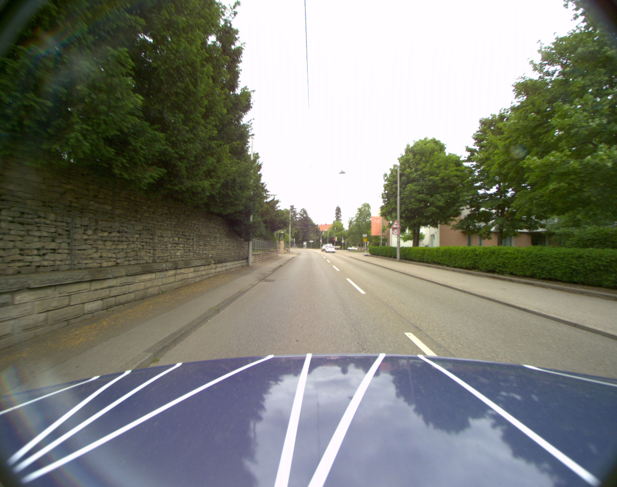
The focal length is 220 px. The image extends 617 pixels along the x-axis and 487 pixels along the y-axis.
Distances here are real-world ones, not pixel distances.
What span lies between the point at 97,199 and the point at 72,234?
3.41 ft

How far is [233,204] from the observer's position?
8062mm

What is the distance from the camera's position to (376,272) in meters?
13.3

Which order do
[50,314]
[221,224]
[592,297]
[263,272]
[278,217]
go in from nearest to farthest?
[50,314]
[592,297]
[221,224]
[263,272]
[278,217]

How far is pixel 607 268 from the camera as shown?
6320 millimetres

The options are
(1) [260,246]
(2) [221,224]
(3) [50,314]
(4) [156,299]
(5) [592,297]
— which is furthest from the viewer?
(1) [260,246]

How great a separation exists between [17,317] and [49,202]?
1.91 metres

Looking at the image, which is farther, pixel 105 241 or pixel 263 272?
pixel 263 272

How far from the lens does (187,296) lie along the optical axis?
654 centimetres

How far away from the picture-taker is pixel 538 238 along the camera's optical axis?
30043 mm

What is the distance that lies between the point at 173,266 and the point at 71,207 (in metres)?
2.98

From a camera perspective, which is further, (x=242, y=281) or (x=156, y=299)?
(x=242, y=281)

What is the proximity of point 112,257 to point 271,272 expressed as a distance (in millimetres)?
8005

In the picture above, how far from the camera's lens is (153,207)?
6257 mm

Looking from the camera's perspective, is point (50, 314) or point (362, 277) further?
point (362, 277)

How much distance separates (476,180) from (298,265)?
1515 cm

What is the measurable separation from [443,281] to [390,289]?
346cm

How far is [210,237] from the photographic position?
379 inches

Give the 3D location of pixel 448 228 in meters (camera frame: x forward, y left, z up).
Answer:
(29.93, -19.17, 2.43)

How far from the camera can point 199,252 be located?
8.40m

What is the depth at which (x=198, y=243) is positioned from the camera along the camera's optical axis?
8.23 meters

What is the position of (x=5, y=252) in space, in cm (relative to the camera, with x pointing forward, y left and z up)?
(307, 431, -9)

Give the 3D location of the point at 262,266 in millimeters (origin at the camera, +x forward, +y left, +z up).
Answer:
(15253, 3305, -1428)
